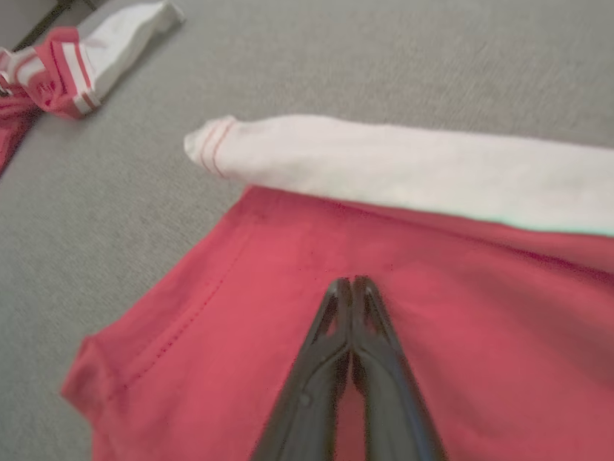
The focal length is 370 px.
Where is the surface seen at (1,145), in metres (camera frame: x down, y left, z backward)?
(-0.071, 0.258, -0.334)

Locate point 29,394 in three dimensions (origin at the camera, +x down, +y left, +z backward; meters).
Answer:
(0.085, 0.144, -0.194)

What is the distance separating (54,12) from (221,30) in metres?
2.14

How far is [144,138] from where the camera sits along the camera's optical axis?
25.1 centimetres

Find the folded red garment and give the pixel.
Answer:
(538,334)

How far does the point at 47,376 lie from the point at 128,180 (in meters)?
0.12

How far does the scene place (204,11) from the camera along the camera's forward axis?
320mm

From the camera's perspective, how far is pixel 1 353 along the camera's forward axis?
222mm

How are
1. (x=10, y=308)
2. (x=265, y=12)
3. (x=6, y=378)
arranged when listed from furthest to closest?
(x=265, y=12) → (x=10, y=308) → (x=6, y=378)

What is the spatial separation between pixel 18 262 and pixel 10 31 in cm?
214.4

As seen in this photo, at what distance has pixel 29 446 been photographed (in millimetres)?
179

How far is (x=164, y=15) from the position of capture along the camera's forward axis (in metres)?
0.32

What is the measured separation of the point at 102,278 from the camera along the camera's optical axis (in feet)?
0.67

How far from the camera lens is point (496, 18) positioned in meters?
0.18

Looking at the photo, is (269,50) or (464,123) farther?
(269,50)

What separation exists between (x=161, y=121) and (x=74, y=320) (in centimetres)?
13.2

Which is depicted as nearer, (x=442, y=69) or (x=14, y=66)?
(x=442, y=69)

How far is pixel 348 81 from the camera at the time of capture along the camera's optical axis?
0.638 feet
